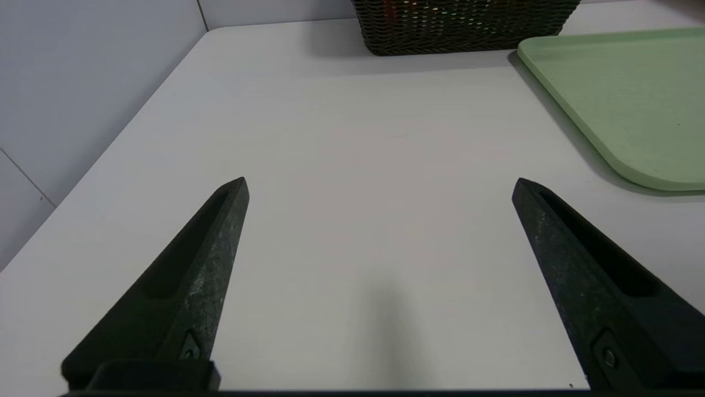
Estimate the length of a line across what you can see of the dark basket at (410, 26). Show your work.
Real size: about 23.9 cm
Opposite edges: (361, 27), (562, 27)
Size in pixels = 562 - 361 = 201 px
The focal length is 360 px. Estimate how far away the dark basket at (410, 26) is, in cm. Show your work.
Depth = focal length * real size / size in pixels = 360 * 23.9 / 201 = 42.8 cm
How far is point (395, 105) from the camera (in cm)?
35.6
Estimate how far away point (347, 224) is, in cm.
24.9
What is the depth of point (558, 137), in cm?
29.9
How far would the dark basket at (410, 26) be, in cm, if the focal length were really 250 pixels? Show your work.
Depth = focal length * real size / size in pixels = 250 * 23.9 / 201 = 29.7 cm
